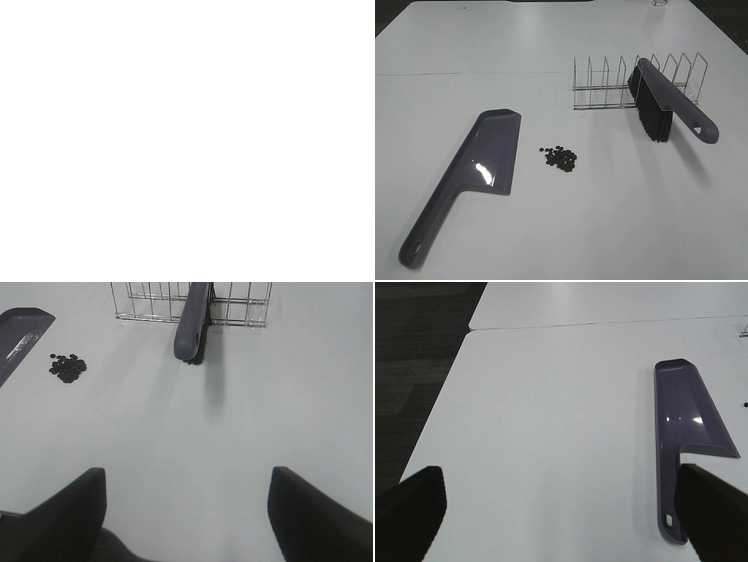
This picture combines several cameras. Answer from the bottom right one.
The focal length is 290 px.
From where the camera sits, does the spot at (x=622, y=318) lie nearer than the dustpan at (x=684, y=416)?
No.
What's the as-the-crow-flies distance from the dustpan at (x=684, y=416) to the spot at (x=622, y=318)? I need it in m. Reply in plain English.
The segment joining the dustpan at (x=684, y=416) and the spot at (x=622, y=318) has a length of 0.305 meters.
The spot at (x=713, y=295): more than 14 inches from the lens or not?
Yes.
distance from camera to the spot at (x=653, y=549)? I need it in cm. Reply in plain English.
The distance from the camera to the spot at (x=653, y=549) is 35.0 centimeters.
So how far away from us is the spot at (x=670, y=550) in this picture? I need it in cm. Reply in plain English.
The camera sees the spot at (x=670, y=550) at a depth of 34.8 centimeters.
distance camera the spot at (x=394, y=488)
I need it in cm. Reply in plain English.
The z-distance from the camera to the spot at (x=394, y=488) is 9.5 centimeters.
